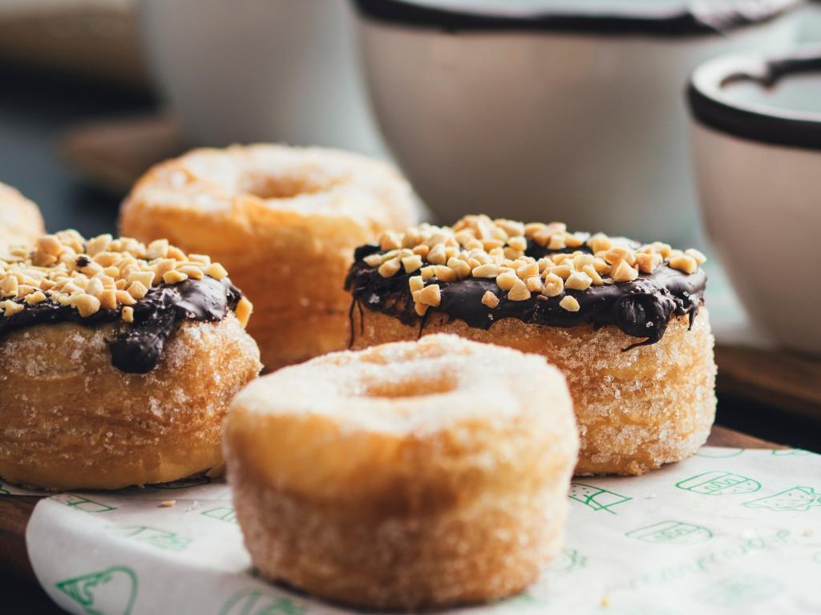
Find the distance between the chocolate glaze topping at <593, 303> and the camera. I need it in inches.
=> 16.2
Which has the larger distance to the camera, the point at <803, 78> or the point at <651, 429>?
=> point at <803, 78>
In this picture, how far from the camera is the point at <172, 171>? I need it in inches.
=> 20.8
How much is the distance from the point at <803, 78> to the chocolate glaze topping at <593, 303>? I need it in inches.
=> 7.0
